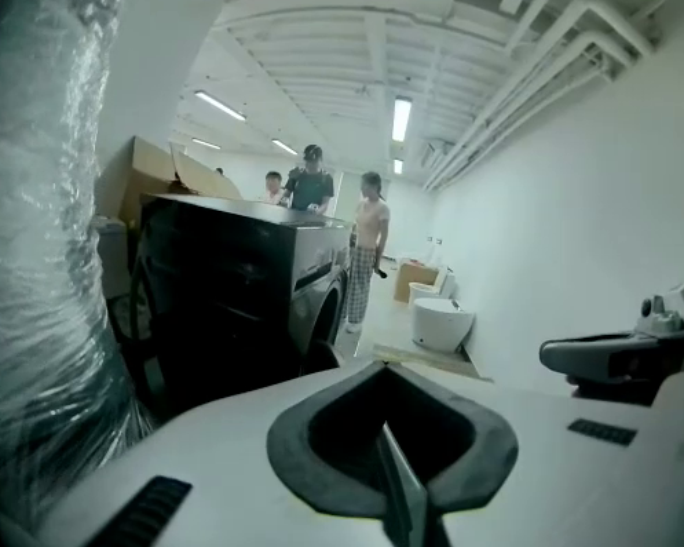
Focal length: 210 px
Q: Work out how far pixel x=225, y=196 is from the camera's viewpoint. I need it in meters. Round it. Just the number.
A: 1.08
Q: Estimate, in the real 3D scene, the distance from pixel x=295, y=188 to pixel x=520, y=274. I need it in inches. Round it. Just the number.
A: 86
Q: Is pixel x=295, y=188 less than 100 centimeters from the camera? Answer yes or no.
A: no
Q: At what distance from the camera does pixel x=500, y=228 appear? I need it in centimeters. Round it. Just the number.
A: 178
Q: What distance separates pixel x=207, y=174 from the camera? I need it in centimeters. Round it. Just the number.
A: 101
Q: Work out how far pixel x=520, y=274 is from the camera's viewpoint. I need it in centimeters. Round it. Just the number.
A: 132
